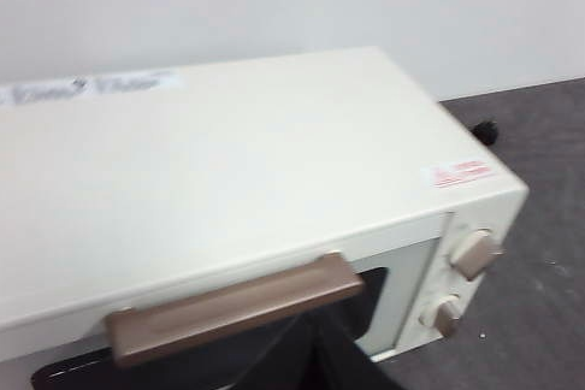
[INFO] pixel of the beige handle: 236,307
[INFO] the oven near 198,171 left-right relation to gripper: Left
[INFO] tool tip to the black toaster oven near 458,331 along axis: Not in the image
